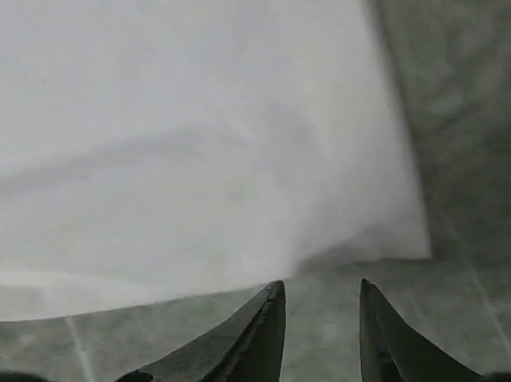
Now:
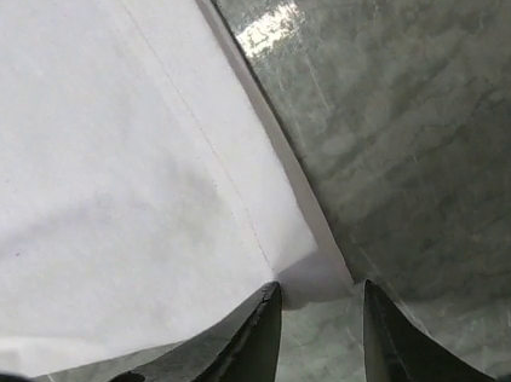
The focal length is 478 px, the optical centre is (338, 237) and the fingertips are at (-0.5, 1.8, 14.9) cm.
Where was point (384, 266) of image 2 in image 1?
[461, 230]
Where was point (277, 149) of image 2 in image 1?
[388, 103]
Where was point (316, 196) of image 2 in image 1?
[416, 154]
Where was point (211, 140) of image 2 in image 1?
[323, 86]
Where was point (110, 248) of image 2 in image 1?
[184, 183]
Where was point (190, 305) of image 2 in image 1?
[254, 253]
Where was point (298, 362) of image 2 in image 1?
[351, 323]
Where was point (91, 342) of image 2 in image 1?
[134, 283]
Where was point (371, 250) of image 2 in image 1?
[453, 213]
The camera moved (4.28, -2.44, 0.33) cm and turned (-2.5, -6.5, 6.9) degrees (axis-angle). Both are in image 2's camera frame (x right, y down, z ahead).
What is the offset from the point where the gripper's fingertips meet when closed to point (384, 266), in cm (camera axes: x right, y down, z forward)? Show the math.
Same point in image 1: (461, 230)
Lens distortion: small
With the camera's turn undone = (461, 230) rotated by (2.5, 6.5, -6.9) degrees = (518, 190)
Shift in x = 518 − 384 = 134 px
Pixels from centre = 518 − 338 = 180 px
Depth = (focal length × move right − pixels from centre × move ahead) / shift = (478 × 4.28 − 180 × 0.33) / 134 = (2045.84 − 59.4) / 134 = 1986.44 / 134 = 14.8 cm
Right of the camera = (x − centre x) × depth / focal length = (384 − 338) × 14.8 / 478 = 1.4 cm
Down from the camera = (y − centre y) × depth / focal length = (266 − 237) × 14.8 / 478 = 0.9 cm
From the fingertips = (right, down, depth) − fingertips = (1.4, 0.9, 14.8) − (-0.5, 1.8, 14.9) = (1.9, -0.9, -0.1) cm
Would the fingertips close on that exact spot? maybe
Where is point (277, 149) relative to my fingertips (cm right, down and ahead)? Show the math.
Same point in image 1: (388, 103)
Lens distortion: small
With the camera's turn undone = (388, 103) rotated by (2.5, 6.5, -6.9) degrees = (426, 69)
Shift in x = 426 − 277 = 149 px
Pixels from centre = 426 − 338 = 88 px
Depth = (focal length × move right − pixels from centre × move ahead) / shift = (478 × 4.28 − 88 × 0.33) / 149 = (2045.84 − 29.04) / 149 = 2016.8 / 149 = 13.5 cm
Right of the camera = (x − centre x) × depth / focal length = (277 − 338) × 13.5 / 478 = -1.7 cm
Down from the camera = (y − centre y) × depth / focal length = (149 − 237) × 13.5 / 478 = -2.5 cm
From the fingertips = (right, down, depth) − fingertips = (-1.7, -2.5, 13.5) − (-0.5, 1.8, 14.9) = (-1.2, -4.3, -1.4) cm
Would the fingertips close on that exact spot? no
